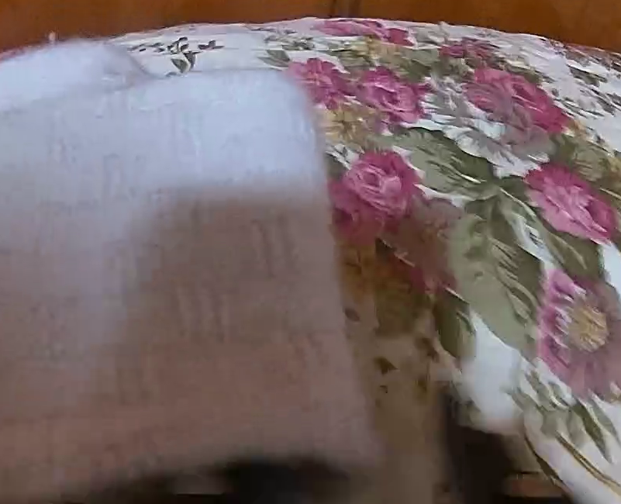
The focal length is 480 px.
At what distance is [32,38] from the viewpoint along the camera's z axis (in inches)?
11.59

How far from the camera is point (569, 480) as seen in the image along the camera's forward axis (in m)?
0.11

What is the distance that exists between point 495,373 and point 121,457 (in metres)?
0.11

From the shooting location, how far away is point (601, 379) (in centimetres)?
14.0

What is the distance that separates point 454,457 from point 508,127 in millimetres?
182

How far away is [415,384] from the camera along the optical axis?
0.13 meters

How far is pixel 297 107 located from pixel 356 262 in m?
0.06

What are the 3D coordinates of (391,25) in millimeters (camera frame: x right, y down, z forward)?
(54, -165, 314)

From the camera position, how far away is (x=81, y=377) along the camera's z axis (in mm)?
101

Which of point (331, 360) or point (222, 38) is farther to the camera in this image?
point (222, 38)

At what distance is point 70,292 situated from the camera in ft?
0.37

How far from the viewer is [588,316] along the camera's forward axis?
15.8cm

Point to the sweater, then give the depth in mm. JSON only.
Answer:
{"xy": [37, 257], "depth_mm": 115}

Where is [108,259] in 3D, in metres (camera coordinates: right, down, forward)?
(-0.053, 0.001, 0.118)

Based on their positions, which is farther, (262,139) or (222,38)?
(222,38)

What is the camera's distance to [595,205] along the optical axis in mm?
205

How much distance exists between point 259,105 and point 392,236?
0.216ft

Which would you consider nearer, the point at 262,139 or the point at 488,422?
the point at 488,422
